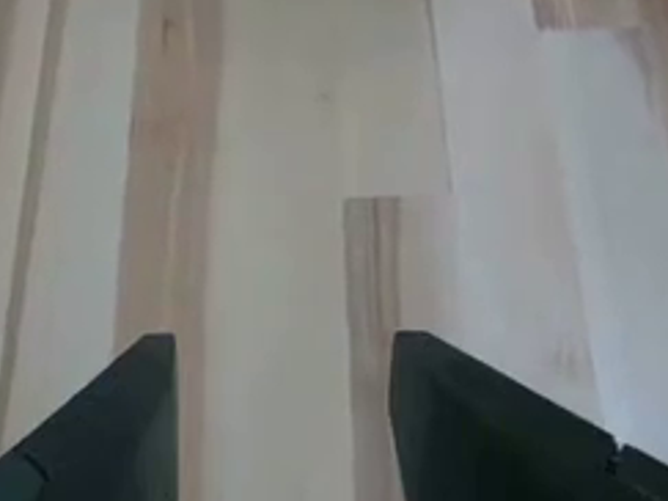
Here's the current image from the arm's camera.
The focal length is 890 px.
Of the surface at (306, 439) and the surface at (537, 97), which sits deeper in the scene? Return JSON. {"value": "surface at (537, 97)"}
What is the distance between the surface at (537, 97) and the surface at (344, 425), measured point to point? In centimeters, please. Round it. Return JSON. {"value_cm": 16}
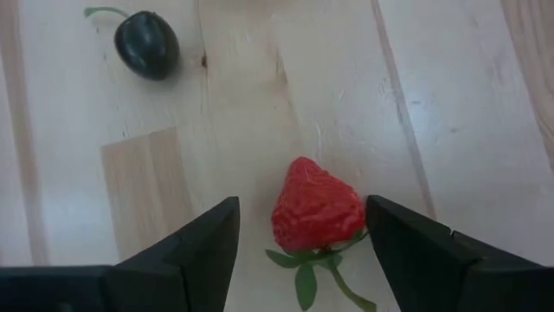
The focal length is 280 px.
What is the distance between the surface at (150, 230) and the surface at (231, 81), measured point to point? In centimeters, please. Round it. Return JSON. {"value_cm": 7}
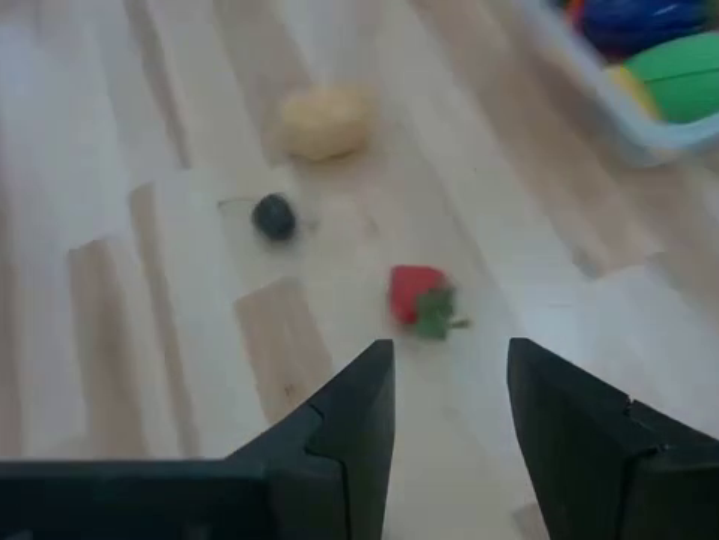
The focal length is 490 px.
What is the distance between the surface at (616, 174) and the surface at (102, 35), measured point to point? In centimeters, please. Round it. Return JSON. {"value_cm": 38}
